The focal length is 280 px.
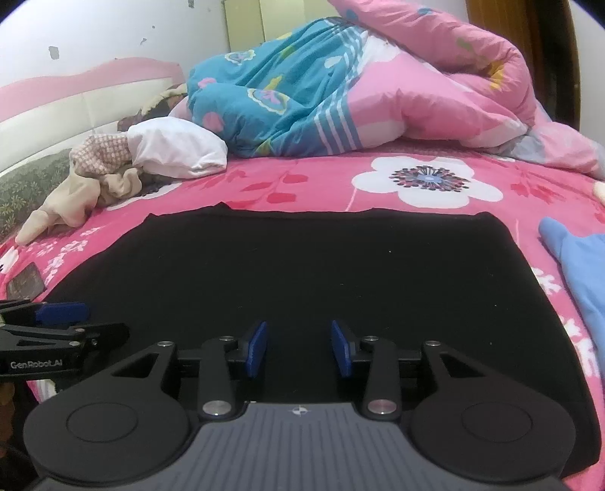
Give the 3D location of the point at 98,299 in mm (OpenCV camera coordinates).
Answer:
(-193, 39, 218)

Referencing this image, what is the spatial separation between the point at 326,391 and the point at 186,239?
23.9cm

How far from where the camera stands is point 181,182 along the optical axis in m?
0.577

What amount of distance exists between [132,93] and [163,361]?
4.994 feet

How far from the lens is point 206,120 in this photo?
0.597m

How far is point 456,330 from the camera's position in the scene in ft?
0.482

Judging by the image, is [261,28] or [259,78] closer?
[259,78]

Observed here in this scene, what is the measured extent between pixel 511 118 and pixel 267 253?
26.64 inches

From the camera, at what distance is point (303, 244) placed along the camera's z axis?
0.260 m

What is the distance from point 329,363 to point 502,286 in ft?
0.457

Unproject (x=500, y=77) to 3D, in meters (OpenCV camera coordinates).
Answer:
(0.515, -0.468, 0.469)

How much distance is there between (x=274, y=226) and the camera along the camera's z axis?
0.300 m

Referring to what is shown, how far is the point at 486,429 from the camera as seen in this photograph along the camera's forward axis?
4.1 centimetres

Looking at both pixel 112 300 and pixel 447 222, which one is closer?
pixel 112 300

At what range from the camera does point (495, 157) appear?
499mm

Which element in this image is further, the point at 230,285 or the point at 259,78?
the point at 259,78

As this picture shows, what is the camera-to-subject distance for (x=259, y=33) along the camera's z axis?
1.671 meters
